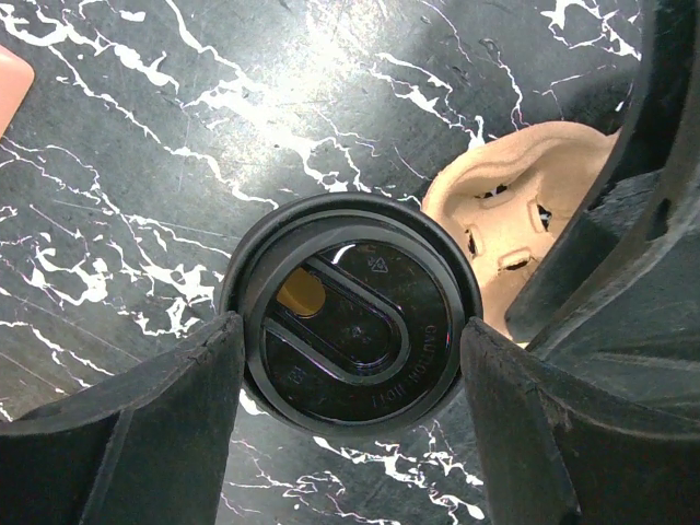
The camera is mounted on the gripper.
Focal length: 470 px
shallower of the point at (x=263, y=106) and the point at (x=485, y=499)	point at (x=263, y=106)
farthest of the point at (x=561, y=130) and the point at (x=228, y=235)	point at (x=228, y=235)
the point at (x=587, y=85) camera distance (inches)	10.3
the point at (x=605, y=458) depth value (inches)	2.4
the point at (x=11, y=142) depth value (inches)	9.6
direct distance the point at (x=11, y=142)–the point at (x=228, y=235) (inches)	4.6
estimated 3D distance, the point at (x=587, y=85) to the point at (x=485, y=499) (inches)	10.6
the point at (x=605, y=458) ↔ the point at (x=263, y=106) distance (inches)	9.1
